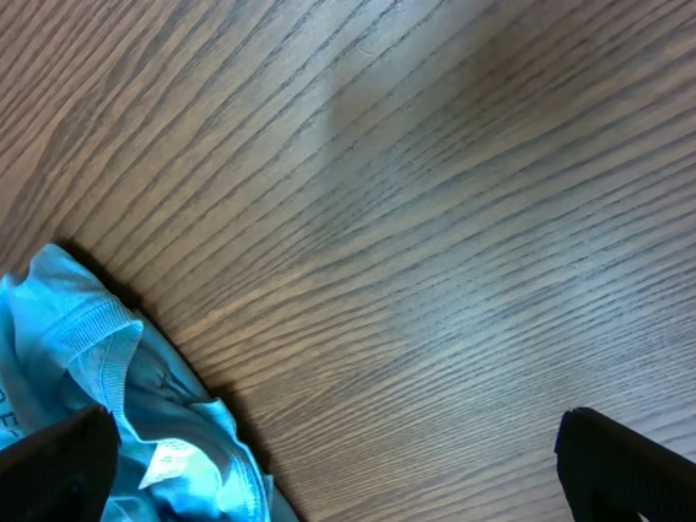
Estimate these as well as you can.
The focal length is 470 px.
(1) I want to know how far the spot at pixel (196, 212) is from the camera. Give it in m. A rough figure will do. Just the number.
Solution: 0.23
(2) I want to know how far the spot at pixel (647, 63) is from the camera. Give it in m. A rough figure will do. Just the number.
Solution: 0.17
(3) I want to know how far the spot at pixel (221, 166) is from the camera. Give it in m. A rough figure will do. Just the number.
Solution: 0.21
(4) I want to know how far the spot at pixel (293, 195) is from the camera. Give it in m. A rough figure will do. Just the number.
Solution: 0.22
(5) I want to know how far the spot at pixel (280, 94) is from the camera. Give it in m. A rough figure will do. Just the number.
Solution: 0.20
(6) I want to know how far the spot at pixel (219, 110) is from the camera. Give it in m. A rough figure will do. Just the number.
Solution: 0.20
